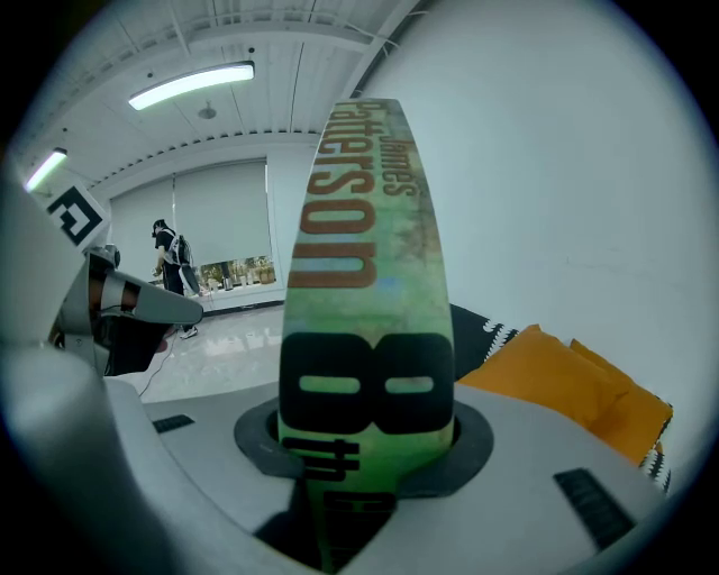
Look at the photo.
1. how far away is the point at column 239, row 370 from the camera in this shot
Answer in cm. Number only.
130.7
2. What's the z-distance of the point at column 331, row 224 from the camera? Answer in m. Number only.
0.066
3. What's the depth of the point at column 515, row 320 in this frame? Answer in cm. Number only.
53.6
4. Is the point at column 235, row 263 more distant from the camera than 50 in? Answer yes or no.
Yes.
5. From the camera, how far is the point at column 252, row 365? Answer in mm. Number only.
1381
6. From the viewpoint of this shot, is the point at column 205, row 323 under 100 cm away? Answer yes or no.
No.
